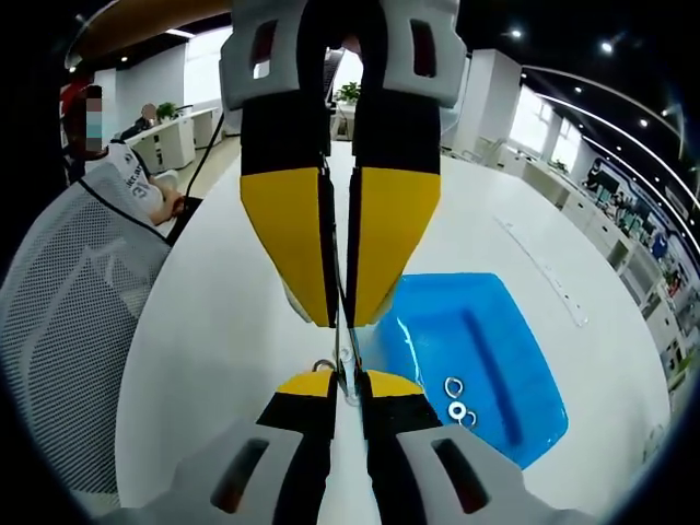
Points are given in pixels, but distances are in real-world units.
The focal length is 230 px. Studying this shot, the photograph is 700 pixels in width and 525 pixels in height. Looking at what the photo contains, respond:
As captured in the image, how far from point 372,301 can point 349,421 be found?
4.87 inches

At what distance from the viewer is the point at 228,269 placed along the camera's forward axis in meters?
0.230

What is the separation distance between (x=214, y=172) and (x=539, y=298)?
10.211 feet

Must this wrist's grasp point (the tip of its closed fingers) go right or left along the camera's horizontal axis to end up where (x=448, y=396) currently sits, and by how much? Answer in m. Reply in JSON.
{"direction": "right", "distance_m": 0.074}

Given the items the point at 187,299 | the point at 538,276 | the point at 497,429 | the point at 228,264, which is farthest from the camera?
the point at 538,276

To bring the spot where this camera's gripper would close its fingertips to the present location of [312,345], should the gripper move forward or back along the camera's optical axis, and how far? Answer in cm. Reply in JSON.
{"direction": "forward", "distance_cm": 5.7}

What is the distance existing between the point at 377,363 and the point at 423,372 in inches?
1.55

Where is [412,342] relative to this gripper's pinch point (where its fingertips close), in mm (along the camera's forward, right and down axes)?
(65, 49, 4)

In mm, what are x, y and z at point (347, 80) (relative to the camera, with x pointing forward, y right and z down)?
(2700, -74, -2875)

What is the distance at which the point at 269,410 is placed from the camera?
66 millimetres

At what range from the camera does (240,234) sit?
277mm

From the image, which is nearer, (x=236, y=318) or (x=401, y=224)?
(x=401, y=224)

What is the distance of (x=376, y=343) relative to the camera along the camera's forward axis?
0.625 ft

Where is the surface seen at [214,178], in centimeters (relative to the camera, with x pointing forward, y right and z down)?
(217.3, -156.7, -101.5)

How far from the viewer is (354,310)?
0.068m

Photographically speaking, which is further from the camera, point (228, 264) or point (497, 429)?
point (228, 264)

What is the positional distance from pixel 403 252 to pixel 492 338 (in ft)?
0.615

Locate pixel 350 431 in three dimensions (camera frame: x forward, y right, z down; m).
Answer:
(0.133, -0.001, 0.115)

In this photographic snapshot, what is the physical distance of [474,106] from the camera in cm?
282.2

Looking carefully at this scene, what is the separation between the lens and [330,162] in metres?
0.516

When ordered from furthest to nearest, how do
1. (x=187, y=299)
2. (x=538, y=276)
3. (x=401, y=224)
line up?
(x=538, y=276)
(x=187, y=299)
(x=401, y=224)

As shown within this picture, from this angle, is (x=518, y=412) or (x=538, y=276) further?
(x=538, y=276)

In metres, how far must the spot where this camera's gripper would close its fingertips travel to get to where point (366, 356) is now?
0.057

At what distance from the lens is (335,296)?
2.77 inches

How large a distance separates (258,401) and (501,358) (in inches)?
8.20

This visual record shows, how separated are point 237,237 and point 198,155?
12.956ft

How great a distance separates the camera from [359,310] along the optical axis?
0.068 m
